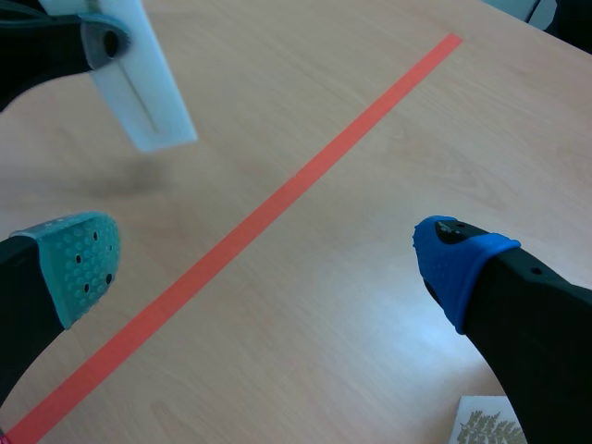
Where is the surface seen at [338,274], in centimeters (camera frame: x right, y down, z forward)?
(3.1, 4.7, 31.3)

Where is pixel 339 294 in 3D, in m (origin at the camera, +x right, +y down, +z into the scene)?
(0.031, 0.063, 0.305)

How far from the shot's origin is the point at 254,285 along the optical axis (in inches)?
12.02

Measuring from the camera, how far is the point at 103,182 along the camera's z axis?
0.34m

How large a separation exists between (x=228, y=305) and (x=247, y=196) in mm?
104

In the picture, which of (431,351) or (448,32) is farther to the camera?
(448,32)

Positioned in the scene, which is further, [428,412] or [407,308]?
[407,308]

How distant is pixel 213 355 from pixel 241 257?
0.08m

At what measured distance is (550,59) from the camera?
1.482 ft

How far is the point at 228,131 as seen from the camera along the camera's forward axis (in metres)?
0.38

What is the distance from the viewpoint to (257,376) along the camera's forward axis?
27.4 centimetres

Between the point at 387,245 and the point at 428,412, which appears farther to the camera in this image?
the point at 387,245

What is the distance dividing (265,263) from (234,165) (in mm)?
107

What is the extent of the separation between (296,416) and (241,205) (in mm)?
182

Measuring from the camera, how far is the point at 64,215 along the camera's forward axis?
32.4cm

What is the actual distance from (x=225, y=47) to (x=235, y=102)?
90 millimetres

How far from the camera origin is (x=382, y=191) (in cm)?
35.2

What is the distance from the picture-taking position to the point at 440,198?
352mm

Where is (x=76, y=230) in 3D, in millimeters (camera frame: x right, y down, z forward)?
(-61, 3, 96)

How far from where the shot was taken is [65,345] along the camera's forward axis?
0.28m

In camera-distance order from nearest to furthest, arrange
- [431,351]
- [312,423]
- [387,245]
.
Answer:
[312,423] < [431,351] < [387,245]

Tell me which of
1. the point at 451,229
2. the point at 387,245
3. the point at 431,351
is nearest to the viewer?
the point at 451,229

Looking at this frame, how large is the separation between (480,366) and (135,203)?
32.8 cm
